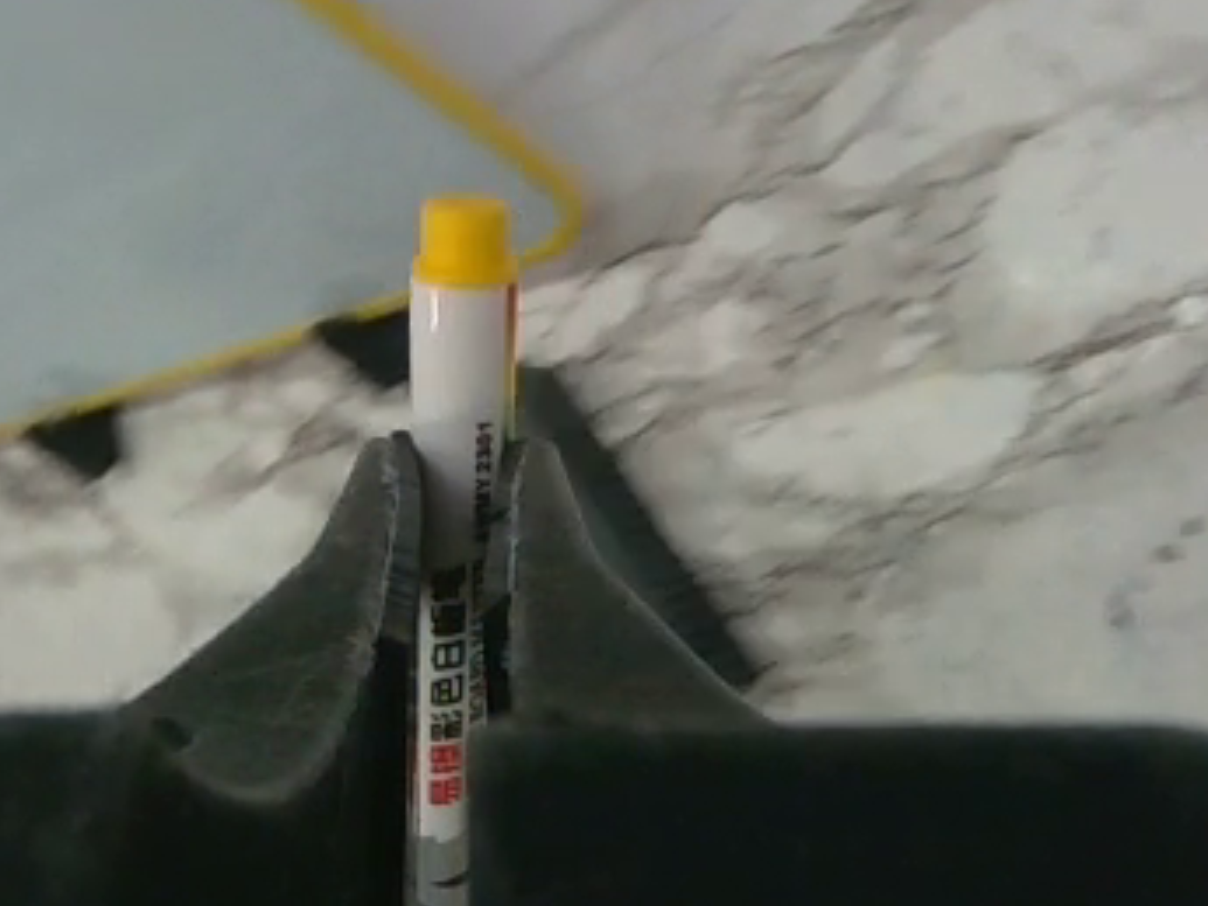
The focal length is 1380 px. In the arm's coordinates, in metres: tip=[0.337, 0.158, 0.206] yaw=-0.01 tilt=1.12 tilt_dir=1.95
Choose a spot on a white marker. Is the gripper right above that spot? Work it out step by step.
White marker: at (456, 362)
Where the gripper would land: (1046, 457)
Error right in the image ≈ 0.003 m
Error up in the image ≈ 0.012 m
Image right, in the arm's axes = (cos(yaw), sin(yaw)) = (cos(-0.01), sin(-0.01)) = (1.000, -0.010)
Image up, in the arm's axes = (-sin(yaw), cos(yaw)) = (0.010, 1.000)
Move = error right * image right + error up * image up = 0.003 * (1.000, -0.010) + 0.012 * (0.010, 1.000) = (0.003, 0.012) m
Goal = tip + move = (0.337, 0.158) + (0.003, 0.012) = (0.340, 0.170) m
Length of the move = sqrt(0.003^2 + 0.012^2) = 0.012 m
Lined up (within 0.02 m)? 0.012 < 0.02, so yes
